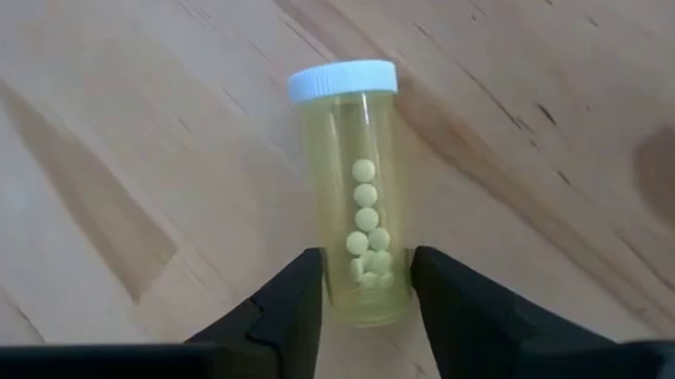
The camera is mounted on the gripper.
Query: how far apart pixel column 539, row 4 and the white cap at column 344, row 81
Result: Roughly 45 mm
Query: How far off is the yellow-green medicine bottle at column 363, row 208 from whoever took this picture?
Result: Roughly 88 mm
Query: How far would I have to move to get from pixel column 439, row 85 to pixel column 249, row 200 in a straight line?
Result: Roughly 57 mm
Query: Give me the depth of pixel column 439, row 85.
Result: Roughly 90 mm
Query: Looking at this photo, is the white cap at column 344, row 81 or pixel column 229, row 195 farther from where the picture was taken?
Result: Pixel column 229, row 195
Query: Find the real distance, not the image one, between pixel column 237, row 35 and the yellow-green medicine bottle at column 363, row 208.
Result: Roughly 57 mm
